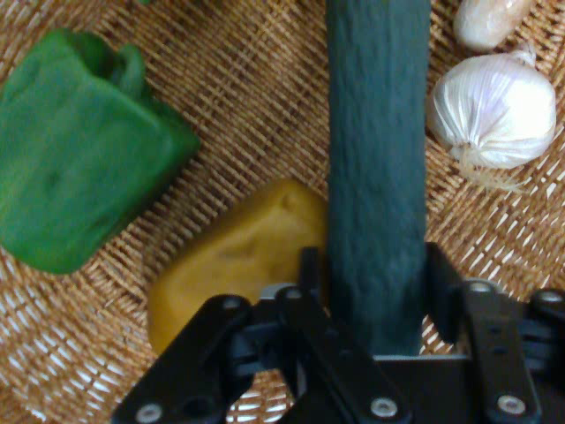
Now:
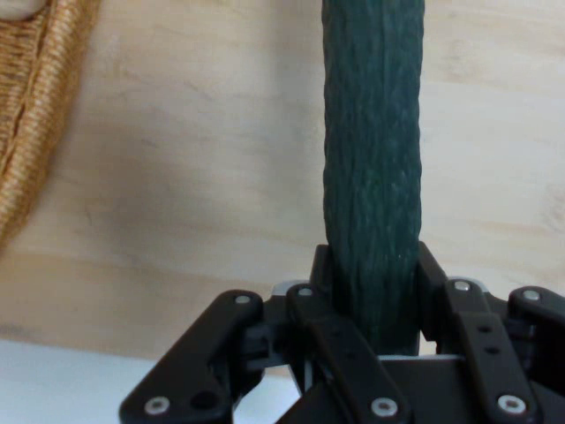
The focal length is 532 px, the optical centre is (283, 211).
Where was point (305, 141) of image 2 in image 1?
out of view
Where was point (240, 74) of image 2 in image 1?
out of view
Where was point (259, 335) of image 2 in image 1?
moved
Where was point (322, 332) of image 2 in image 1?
on the gripper
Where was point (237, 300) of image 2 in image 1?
on the gripper
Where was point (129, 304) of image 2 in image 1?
out of view
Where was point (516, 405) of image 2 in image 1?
on the gripper
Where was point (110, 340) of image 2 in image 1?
out of view
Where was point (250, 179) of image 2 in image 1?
out of view
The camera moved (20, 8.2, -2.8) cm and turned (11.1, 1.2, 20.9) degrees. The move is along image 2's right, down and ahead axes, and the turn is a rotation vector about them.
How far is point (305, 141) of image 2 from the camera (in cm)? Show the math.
Same point in image 1: out of view, so can't triangulate
Estimated depth ≈ 29.1 cm
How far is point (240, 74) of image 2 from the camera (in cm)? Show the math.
Same point in image 1: out of view, so can't triangulate
Estimated depth ≈ 29.3 cm
